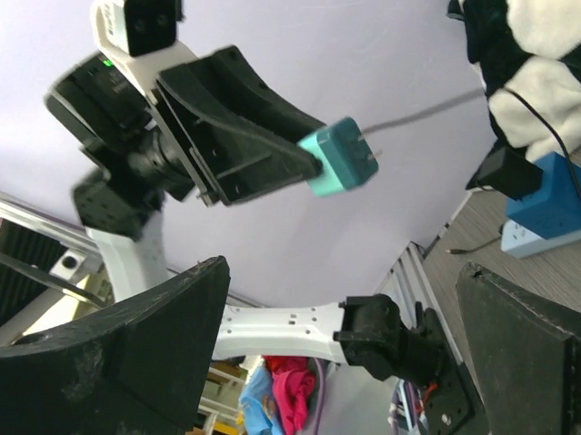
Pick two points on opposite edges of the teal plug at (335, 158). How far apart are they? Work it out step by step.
Physical span: about 4.1 cm
Endpoints: (323, 127), (349, 190)
Apparent span = sqrt((349 - 323)^2 + (190 - 127)^2) = 68 px
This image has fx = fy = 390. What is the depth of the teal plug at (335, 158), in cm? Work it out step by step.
Distance from the camera = focal length * physical span / apparent span = 390 * 4.1 / 68 = 23.5 cm
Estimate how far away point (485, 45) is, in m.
0.487
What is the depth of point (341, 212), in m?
0.768
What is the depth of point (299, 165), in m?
0.251
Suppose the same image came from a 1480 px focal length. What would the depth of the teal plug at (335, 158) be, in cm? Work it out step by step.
Distance from the camera = focal length * physical span / apparent span = 1480 * 4.1 / 68 = 89.2 cm
